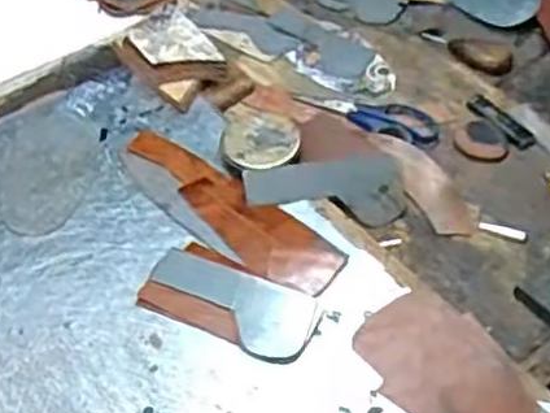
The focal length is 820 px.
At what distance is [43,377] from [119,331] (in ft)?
0.232

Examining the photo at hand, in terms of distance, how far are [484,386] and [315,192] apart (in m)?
0.246

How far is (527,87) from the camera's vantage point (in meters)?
0.941

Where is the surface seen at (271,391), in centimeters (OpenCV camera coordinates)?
(-0.3, 14.4, 63.2)

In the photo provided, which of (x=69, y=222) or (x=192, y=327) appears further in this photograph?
(x=69, y=222)

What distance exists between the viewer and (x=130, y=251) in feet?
2.375

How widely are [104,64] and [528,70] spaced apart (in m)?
0.481

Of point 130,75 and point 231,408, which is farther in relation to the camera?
point 130,75

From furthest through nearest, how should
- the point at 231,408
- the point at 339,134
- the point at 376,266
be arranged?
1. the point at 339,134
2. the point at 376,266
3. the point at 231,408

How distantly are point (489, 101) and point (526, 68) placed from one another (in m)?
0.106

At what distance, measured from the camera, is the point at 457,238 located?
0.767 meters

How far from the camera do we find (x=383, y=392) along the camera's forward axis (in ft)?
2.060

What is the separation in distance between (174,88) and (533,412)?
0.465 m

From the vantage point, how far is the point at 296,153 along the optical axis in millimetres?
779

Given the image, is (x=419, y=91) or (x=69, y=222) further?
(x=419, y=91)

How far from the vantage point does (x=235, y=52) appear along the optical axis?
93.7 cm

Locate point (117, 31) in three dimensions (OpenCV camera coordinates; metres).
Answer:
(-0.171, -0.189, 0.891)

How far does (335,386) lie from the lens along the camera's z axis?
63.3 centimetres

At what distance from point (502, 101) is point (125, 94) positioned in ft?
1.326

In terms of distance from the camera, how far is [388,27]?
97.3 centimetres

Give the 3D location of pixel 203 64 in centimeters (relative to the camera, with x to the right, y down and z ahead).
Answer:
(-7.5, -14.7, 85.3)

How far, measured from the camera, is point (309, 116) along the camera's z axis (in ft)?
2.826

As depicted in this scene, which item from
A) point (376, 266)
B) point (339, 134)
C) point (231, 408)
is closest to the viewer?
point (231, 408)
